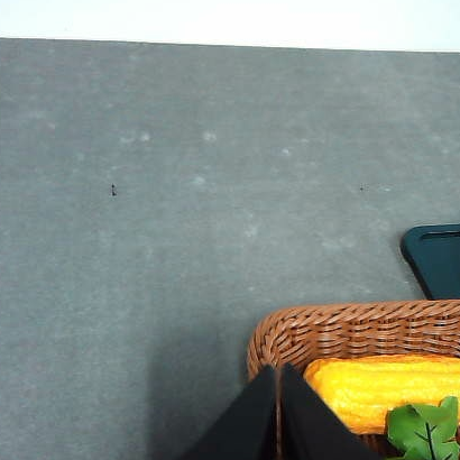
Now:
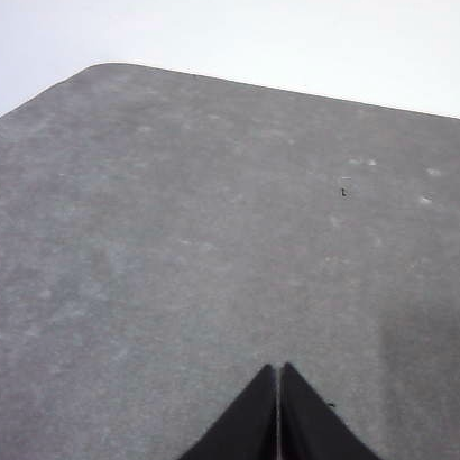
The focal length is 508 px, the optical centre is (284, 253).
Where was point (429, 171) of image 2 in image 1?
[204, 135]
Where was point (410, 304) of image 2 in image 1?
[177, 325]
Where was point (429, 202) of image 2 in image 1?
[202, 182]
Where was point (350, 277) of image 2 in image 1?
[119, 309]
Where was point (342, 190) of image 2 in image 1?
[112, 187]
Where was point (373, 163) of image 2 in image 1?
[146, 137]
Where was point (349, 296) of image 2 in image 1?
[118, 334]
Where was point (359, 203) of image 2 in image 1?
[130, 203]
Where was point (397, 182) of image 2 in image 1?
[171, 161]
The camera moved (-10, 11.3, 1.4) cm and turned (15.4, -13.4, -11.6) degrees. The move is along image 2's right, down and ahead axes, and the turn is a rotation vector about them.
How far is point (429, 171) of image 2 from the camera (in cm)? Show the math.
In image 1: (204, 135)
Lens distortion: small
Without the rotation = (204, 135) rotated by (-15.4, 13.4, 11.6) degrees = (335, 272)
Parallax in y = 272 − 171 = 101 px
Pixels from centre = 272 − 253 = 19 px
Depth = (focal length × move down − pixels from centre × move ahead) ÷ parallax = (508 × 11.3 − 19 × 1.4) ÷ 101 = (5740.4 − 26.6) ÷ 101 = 5713.8 ÷ 101 = 56.6 cm
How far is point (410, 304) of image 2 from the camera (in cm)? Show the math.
In image 1: (177, 325)
Lens distortion: small
Without the rotation = (177, 325) rotated by (-15.4, 13.4, 11.6) degrees = (267, 457)
Parallax in y = 457 − 304 = 153 px
Pixels from centre = 457 − 253 = 204 px
Depth = (focal length × move down − pixels from centre × move ahead) ÷ parallax = (508 × 11.3 − 204 × 1.4) ÷ 153 = (5740.4 − 285.6) ÷ 153 = 5454.8 ÷ 153 = 35.7 cm
